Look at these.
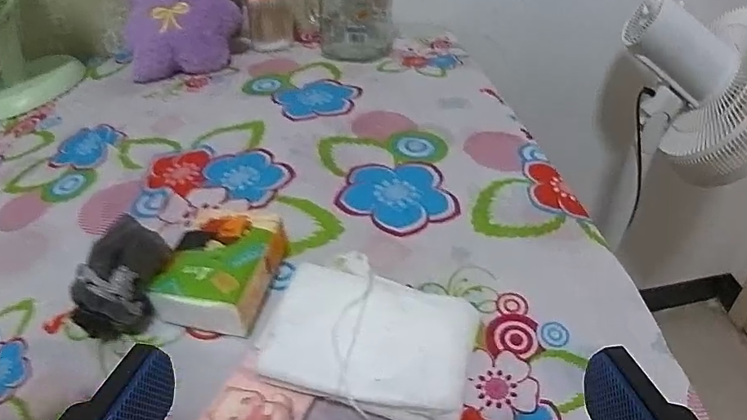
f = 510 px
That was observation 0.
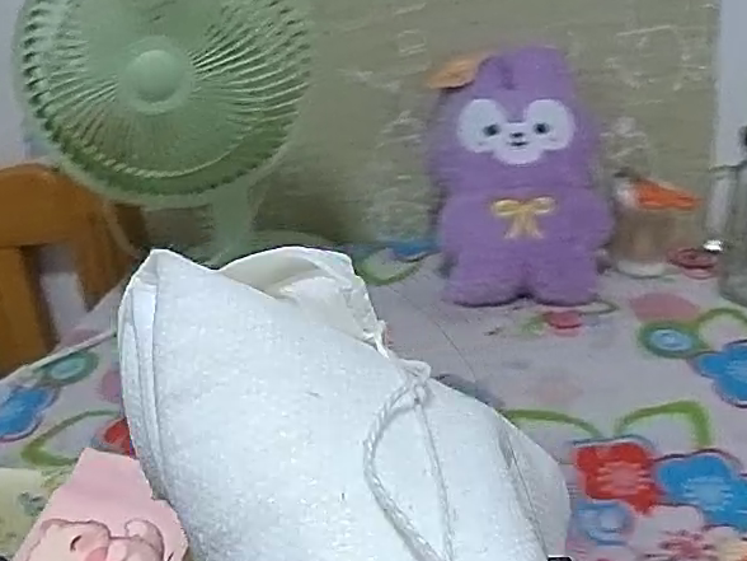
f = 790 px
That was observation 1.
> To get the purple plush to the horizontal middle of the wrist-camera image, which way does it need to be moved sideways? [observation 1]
Left.
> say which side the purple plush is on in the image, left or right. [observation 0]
Left.
